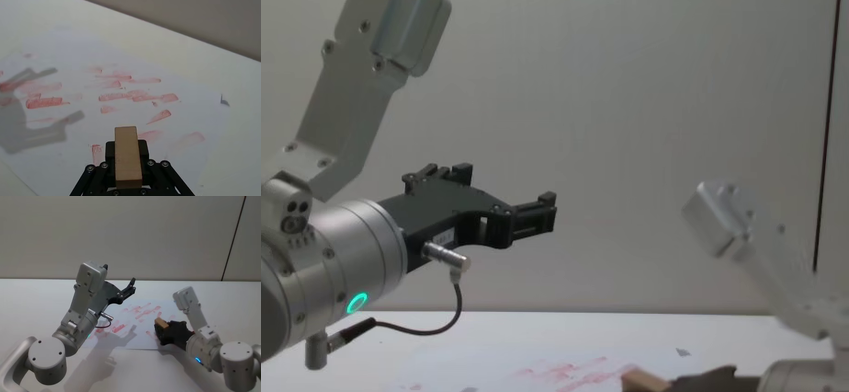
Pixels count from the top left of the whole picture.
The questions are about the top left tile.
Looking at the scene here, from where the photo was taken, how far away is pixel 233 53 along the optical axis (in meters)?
0.309

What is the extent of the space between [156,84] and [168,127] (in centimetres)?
6.3

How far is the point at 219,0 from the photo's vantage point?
11.18 inches

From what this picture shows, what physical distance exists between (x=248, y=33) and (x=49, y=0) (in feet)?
1.179

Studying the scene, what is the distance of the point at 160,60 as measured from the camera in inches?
11.56

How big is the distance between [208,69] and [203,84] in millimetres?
32

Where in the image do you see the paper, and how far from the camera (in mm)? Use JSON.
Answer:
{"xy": [188, 118], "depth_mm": 232}

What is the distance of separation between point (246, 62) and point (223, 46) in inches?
1.73

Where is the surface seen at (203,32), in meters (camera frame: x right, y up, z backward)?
(0.116, 0.105, -0.326)

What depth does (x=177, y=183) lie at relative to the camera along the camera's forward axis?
127mm

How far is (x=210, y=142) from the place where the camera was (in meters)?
0.215

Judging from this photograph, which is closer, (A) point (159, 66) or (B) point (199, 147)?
(B) point (199, 147)

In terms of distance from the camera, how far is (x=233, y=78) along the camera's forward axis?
0.273 meters

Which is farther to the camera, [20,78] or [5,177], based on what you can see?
[20,78]

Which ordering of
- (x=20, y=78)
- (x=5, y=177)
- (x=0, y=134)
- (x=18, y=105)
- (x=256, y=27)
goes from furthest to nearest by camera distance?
(x=256, y=27) → (x=20, y=78) → (x=18, y=105) → (x=0, y=134) → (x=5, y=177)

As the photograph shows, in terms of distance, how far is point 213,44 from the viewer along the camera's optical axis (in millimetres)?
329

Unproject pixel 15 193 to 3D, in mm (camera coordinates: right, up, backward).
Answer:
(-101, -83, -172)

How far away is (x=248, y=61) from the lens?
29.7 cm
